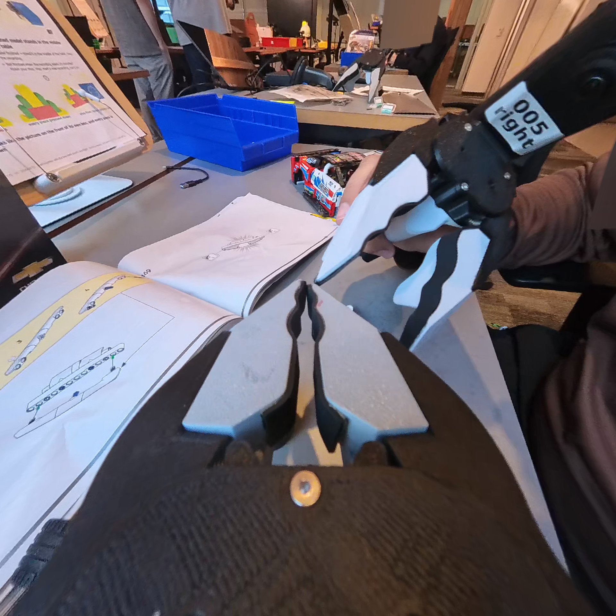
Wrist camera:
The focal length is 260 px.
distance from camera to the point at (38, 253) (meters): 0.289
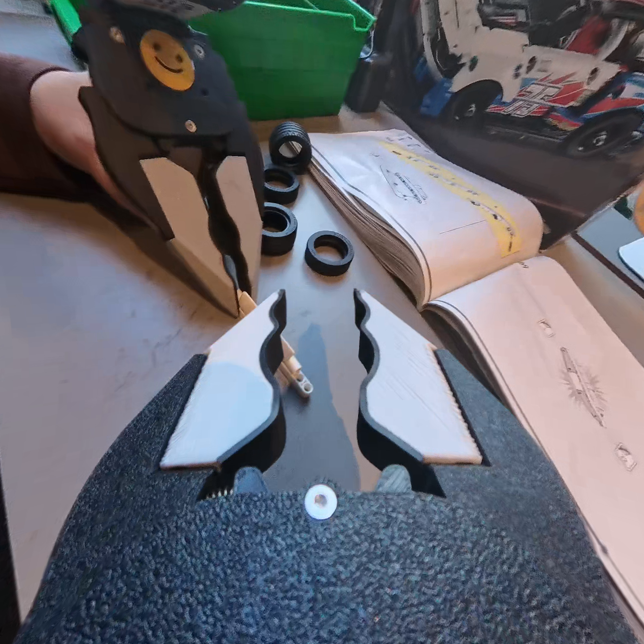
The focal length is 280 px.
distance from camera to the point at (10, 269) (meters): 0.186
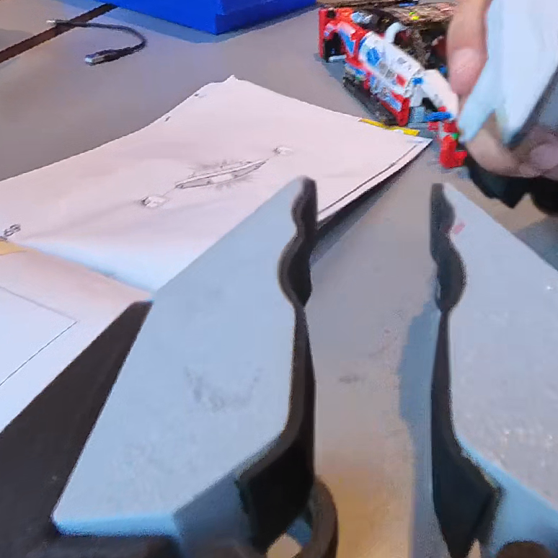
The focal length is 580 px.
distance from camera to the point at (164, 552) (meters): 0.067
